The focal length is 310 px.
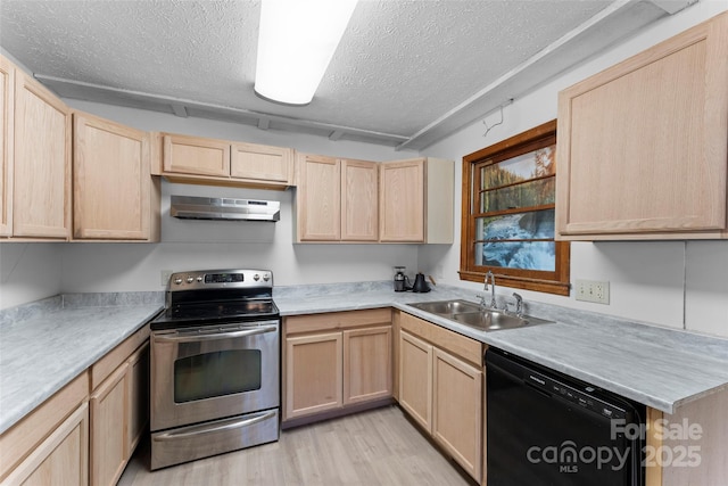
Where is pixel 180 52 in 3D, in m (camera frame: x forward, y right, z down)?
(1.71, -1.03, -1.07)

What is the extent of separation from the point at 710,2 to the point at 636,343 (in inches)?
58.2

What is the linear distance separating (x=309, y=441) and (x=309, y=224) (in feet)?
5.27

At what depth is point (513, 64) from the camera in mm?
1824

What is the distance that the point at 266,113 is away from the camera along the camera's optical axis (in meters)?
2.45

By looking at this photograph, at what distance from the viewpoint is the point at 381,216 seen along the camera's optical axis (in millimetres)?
2822

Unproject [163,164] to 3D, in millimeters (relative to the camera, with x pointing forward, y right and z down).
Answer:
(2176, -1430, -559)

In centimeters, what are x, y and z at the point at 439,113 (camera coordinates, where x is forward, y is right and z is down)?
(251, 62, -106)

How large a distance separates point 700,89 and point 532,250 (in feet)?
4.06

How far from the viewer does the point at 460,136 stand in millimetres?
2754

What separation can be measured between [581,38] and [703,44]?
61cm

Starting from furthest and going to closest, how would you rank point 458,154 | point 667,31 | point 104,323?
point 458,154 > point 104,323 > point 667,31

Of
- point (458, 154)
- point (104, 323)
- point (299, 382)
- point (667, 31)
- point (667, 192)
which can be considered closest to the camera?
point (667, 192)

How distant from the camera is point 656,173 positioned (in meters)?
1.16

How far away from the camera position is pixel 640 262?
1492mm

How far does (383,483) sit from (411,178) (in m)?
2.23

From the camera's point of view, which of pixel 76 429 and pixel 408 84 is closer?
pixel 76 429

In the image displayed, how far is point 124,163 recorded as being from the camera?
6.64 feet

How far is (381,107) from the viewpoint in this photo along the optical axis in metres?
2.40

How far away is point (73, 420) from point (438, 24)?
2356 mm

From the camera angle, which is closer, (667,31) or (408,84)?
(667,31)

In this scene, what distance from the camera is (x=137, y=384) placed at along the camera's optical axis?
1.88 meters

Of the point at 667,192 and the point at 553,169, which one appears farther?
the point at 553,169
